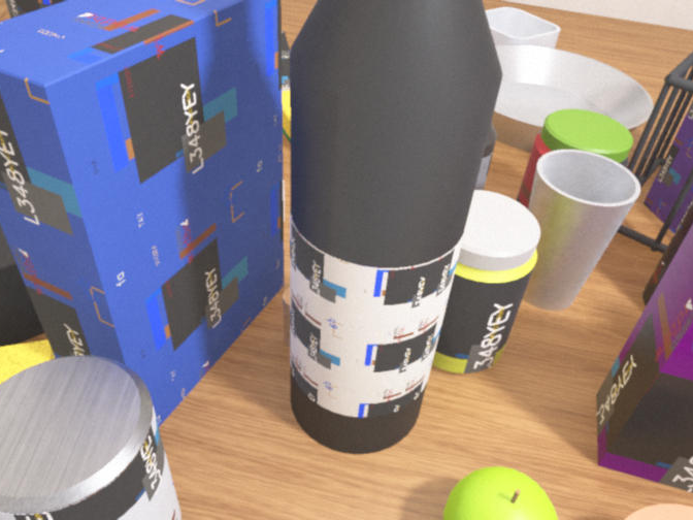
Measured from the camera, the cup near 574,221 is 399 millimeters away.
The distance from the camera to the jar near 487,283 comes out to 349 millimeters.
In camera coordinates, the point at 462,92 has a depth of 213 millimeters.
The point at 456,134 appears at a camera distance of 222 millimeters.
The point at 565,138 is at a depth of 453 millimeters.
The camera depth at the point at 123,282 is 288 millimeters.
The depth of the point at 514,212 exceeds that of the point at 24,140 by 134 millimeters.
